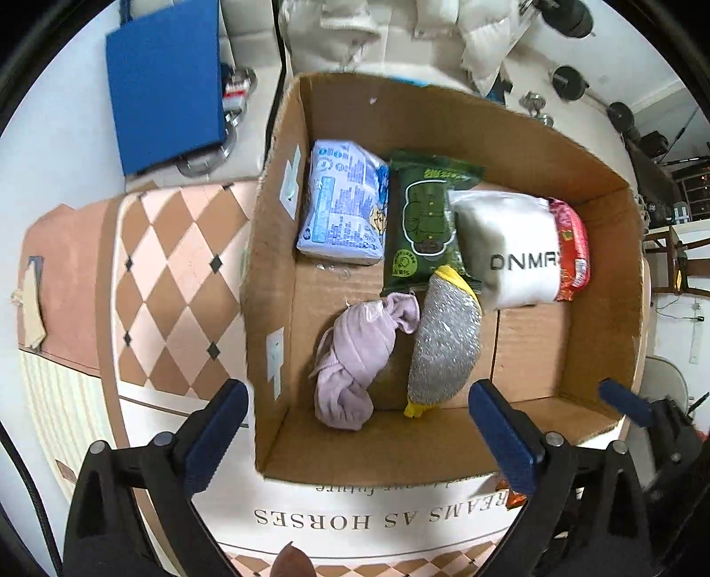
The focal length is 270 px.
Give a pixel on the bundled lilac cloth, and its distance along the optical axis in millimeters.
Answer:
[355, 355], 184 millimeters

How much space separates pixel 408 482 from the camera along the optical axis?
13.8 centimetres

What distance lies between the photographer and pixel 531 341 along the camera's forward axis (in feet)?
0.81

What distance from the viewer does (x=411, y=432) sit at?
201mm

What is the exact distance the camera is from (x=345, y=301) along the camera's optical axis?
0.23 meters

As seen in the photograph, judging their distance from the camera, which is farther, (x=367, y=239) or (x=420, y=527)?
(x=420, y=527)

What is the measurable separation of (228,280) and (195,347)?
0.07 m

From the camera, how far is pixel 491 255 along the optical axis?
20.0 centimetres

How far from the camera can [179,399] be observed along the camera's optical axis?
221mm

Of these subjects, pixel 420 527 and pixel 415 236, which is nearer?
pixel 415 236

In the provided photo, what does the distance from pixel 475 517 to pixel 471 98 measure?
0.46 metres

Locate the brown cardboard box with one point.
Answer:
(595,248)

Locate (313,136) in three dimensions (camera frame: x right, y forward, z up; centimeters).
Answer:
(-4.0, 21.2, 14.8)

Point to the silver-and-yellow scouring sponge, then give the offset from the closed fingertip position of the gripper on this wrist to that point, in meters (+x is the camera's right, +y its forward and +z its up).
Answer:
[443,341], offset (0.065, 0.065, 0.005)

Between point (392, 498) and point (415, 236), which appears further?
point (392, 498)

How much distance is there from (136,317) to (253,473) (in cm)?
20.3

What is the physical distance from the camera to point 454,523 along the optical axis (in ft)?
0.82

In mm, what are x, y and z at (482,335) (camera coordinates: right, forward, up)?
(120, 242, -33)

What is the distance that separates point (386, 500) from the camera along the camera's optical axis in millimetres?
242

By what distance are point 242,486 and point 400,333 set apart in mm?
235
